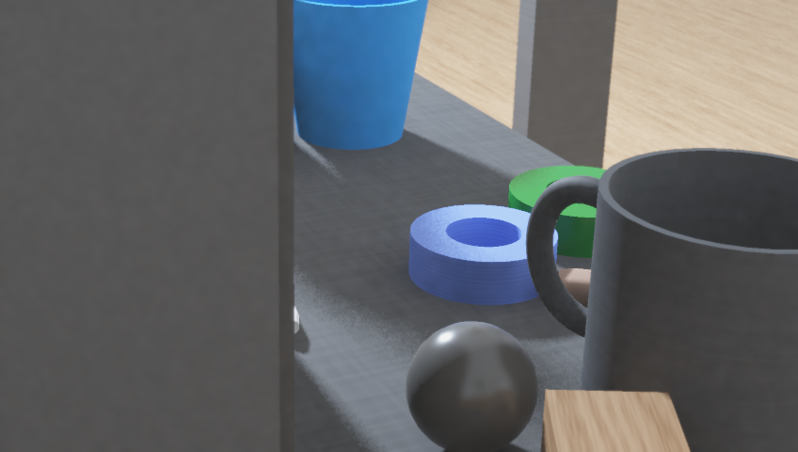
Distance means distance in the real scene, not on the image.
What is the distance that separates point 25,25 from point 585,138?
7.731 ft

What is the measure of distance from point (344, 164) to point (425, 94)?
0.439 feet

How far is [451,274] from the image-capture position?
543mm

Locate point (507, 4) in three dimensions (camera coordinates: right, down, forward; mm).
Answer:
(382, -779, 4749)

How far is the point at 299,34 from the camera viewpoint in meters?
0.691

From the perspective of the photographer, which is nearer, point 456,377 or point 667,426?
point 667,426

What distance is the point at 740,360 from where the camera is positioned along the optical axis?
15.71 inches

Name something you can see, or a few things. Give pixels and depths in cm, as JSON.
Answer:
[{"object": "mug", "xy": [688, 288], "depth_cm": 39.7}]

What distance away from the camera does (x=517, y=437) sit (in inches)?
17.01

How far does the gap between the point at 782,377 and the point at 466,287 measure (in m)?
0.167

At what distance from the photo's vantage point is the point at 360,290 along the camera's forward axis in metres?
0.553

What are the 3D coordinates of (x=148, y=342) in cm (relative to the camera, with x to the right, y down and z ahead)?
(-4.9, 2.3, 26.6)

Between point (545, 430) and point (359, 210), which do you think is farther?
point (359, 210)

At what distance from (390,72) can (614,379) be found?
12.15 inches

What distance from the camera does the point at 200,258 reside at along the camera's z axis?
26.1 cm

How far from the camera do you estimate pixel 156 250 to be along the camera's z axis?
0.259 metres

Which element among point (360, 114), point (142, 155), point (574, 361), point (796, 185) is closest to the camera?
point (142, 155)

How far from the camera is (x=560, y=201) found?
1.553 ft
